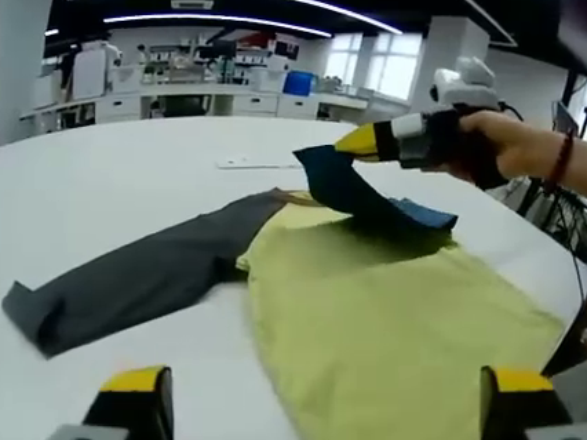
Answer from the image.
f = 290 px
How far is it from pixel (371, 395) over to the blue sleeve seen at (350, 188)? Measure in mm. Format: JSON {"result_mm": 236}
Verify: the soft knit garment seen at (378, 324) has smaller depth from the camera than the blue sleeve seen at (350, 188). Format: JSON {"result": true}
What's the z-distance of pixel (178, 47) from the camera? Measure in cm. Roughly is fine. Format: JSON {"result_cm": 525}
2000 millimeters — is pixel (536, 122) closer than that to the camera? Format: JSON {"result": false}
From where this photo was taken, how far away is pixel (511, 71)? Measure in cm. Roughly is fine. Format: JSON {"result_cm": 334}
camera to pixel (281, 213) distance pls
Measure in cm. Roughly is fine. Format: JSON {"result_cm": 42}
